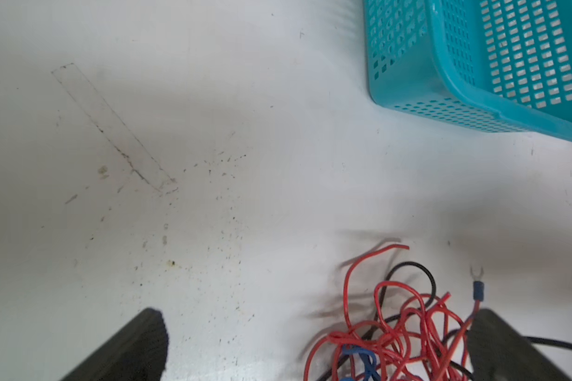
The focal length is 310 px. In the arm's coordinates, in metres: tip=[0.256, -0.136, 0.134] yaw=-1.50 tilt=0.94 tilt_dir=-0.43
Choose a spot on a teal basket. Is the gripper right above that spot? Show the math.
Teal basket: pixel (478, 51)
Spot straight below the gripper: (211, 292)
Offset right in the image ~ 0.311 m
Offset up in the image ~ 0.260 m
Image right, in the arm's axes = (cos(yaw), sin(yaw)) = (cos(-1.50), sin(-1.50)) = (0.071, -0.997)
Image up, in the arm's axes = (-sin(yaw), cos(yaw)) = (0.997, 0.071)
Move = offset right * image right + offset up * image up = 0.311 * (0.071, -0.997) + 0.260 * (0.997, 0.071) = (0.281, -0.292) m
Goal = tip + move = (0.256, -0.136) + (0.281, -0.292) = (0.537, -0.428) m
Distance to move = sqrt(0.281**2 + (-0.292)**2) = 0.405 m
Lined up (within 0.02 m)? 0.405 >= 0.02, so no
